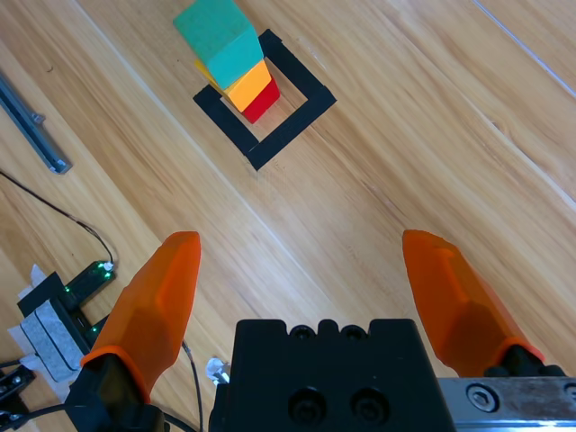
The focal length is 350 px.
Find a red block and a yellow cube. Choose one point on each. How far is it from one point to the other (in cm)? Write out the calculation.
Red block: at (268, 94), depth ≈ 32.1 cm
Yellow cube: at (243, 92), depth ≈ 28.3 cm
Difference in the image plane ≈ 2.2 cm
Depth difference = 32.1 - 28.3 = 3.8 cm
Straight-line distance = √(difference in the image plane² + depth difference²) = √(2.2² + 3.8²) = 4.4 cm
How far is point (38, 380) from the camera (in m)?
0.362
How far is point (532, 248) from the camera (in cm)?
30.8
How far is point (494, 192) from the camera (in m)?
0.314
